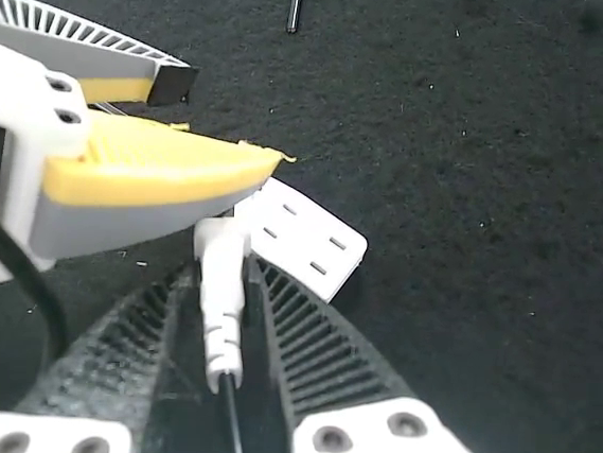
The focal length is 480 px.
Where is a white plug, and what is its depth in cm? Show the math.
Position in the image: (219, 239)
Opposite edges: (200, 305), (244, 305)
Apparent size = 244 - 200 = 44 px
True size: about 1.1 cm
Distance from the camera = focal length * true size / apparent size = 480 * 1.1 / 44 = 12.0 cm
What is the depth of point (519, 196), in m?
0.197
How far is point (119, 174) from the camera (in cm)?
8.8
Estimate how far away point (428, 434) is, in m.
0.074
